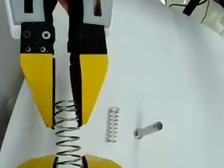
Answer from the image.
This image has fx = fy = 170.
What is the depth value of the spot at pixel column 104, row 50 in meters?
0.117 m

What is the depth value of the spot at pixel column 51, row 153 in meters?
0.197 m

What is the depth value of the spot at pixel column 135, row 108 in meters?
0.273 m

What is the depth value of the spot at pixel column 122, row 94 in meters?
0.276 m

